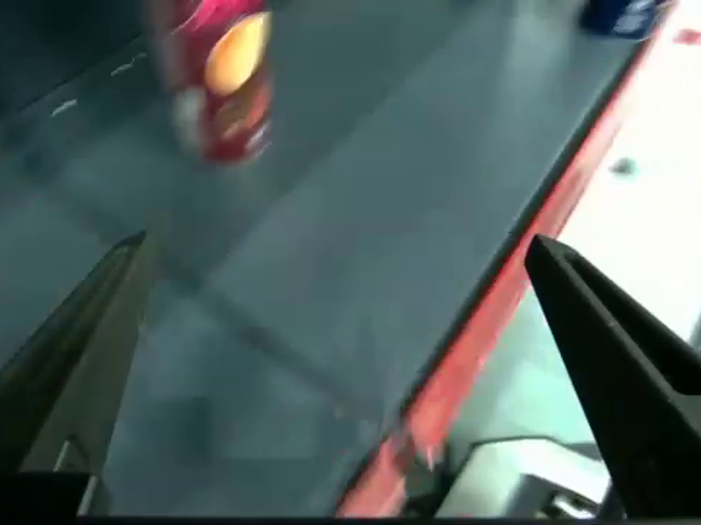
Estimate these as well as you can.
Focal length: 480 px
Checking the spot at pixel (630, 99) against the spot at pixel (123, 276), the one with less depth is the spot at pixel (123, 276).
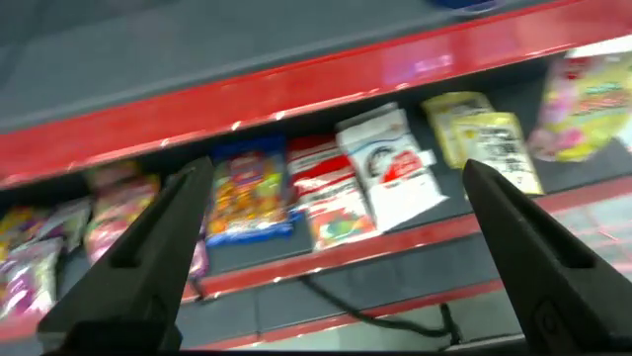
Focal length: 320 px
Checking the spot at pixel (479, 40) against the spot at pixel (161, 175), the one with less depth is the spot at pixel (479, 40).
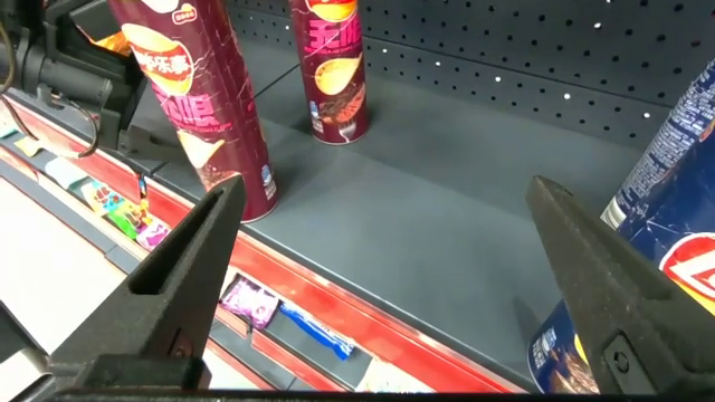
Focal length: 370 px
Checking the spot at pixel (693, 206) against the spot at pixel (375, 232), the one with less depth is the spot at pixel (693, 206).
